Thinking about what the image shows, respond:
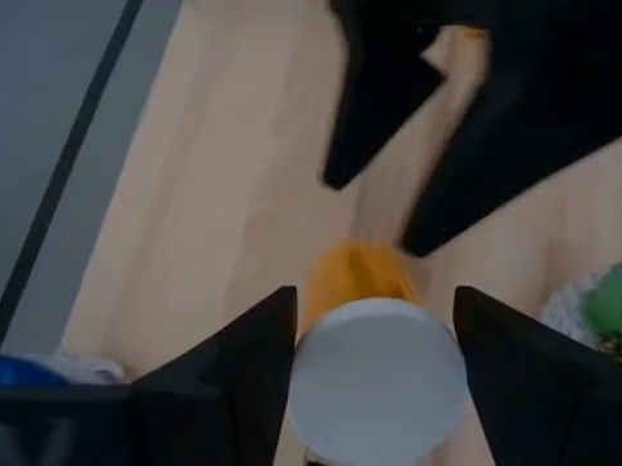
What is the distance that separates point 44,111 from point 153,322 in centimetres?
175.8

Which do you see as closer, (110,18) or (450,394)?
(450,394)

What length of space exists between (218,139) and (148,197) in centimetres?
7.2

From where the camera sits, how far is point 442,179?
11.7cm

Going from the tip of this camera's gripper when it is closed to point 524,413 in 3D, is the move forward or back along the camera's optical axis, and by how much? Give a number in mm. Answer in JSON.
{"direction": "back", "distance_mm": 38}

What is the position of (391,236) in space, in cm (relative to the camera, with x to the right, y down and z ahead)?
(8.7, 0.3, 44.4)

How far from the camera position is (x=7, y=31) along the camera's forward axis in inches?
73.42

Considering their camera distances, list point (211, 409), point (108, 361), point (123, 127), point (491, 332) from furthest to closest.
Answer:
point (123, 127), point (108, 361), point (491, 332), point (211, 409)

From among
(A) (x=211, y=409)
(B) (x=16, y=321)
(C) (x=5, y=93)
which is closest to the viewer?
(A) (x=211, y=409)

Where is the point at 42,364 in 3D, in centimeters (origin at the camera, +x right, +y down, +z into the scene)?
(-15.0, 7.4, 24.3)

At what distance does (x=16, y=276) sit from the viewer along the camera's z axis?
1522 millimetres

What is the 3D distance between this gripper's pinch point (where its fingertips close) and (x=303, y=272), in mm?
191

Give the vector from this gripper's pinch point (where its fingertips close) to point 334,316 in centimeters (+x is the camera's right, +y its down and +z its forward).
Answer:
(-1.3, -0.2, -1.5)

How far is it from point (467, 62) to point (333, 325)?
0.484m

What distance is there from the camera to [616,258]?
0.392m

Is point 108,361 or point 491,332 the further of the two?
point 108,361

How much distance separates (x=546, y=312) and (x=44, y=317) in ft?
5.144

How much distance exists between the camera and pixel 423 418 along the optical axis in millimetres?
95

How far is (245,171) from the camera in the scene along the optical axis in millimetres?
330

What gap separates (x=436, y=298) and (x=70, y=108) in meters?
1.740

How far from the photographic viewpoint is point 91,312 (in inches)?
12.62

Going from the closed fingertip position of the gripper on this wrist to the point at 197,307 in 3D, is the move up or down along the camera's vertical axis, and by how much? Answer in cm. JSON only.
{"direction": "down", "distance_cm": 3.3}

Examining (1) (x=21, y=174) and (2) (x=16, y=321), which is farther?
(1) (x=21, y=174)

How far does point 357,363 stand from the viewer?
9.3 centimetres

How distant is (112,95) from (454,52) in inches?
60.49

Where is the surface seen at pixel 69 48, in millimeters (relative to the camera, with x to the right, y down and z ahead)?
(-978, -751, 1775)

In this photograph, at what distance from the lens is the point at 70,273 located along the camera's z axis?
1487 mm
